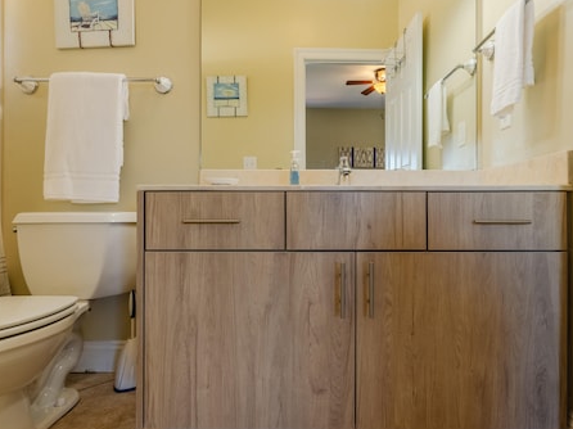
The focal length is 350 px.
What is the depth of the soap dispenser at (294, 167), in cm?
148.9
